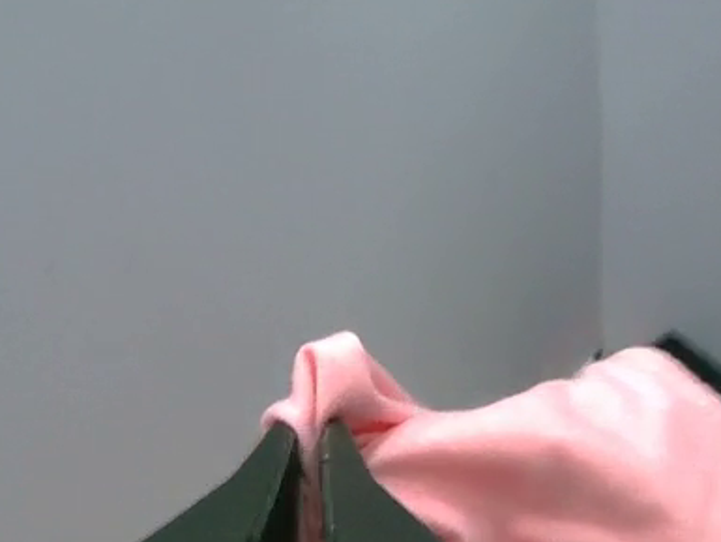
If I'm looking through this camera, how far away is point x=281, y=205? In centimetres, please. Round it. Roughly 64cm from the viewpoint.
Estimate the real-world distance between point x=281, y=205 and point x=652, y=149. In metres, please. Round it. About 0.51m, straight-line.
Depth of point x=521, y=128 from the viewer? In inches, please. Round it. 33in or so.
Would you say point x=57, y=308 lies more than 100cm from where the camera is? no
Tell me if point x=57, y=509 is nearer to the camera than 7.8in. yes
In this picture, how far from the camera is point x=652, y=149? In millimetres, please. 913mm.
